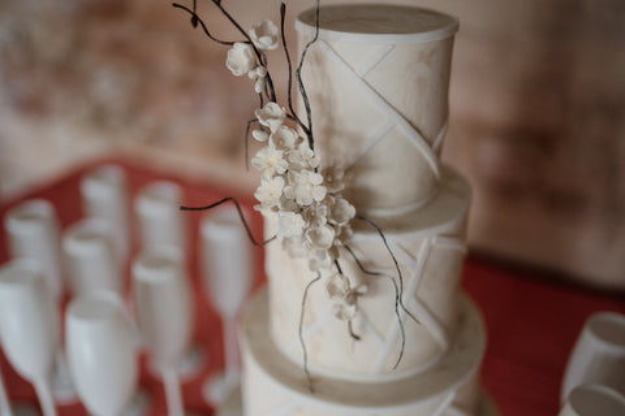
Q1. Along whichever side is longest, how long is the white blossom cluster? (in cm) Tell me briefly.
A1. 20.9 centimetres or so.

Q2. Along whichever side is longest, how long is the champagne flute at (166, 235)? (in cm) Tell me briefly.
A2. 23.9 centimetres or so.

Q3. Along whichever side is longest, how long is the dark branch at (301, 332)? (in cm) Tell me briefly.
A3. 9.1 centimetres or so.

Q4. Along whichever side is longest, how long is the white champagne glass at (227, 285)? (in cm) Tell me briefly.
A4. 20.7 centimetres or so.

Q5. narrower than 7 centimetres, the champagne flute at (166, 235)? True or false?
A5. true

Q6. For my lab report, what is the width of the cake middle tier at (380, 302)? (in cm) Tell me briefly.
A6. Somewhere near 16.7 centimetres.

